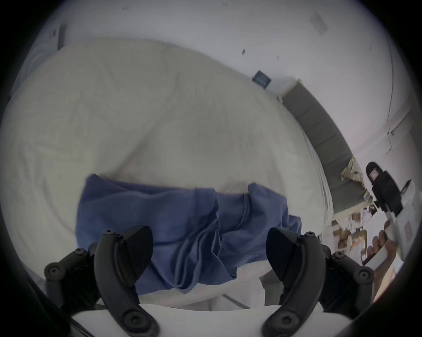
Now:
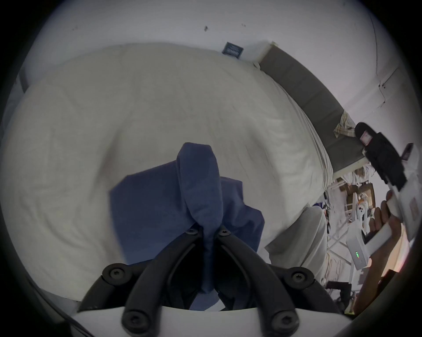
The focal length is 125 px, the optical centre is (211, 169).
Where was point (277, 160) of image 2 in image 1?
[290, 192]
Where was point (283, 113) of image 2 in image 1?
[299, 150]
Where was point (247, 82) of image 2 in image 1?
[272, 114]
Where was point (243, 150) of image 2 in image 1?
[266, 176]
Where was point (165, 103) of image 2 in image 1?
[204, 112]
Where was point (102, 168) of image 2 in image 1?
[128, 154]
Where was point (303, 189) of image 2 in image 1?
[307, 224]
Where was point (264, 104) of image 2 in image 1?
[285, 139]
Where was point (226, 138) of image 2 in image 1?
[253, 162]
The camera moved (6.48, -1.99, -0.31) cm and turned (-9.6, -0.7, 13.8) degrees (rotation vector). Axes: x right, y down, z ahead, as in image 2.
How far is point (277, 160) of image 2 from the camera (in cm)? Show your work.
In image 1: (290, 192)
Lens distortion: too large to triangulate
Depth ≈ 37.7 cm
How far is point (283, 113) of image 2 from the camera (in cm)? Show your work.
In image 1: (299, 150)
Lens distortion: too large to triangulate
Depth ≈ 53.6 cm
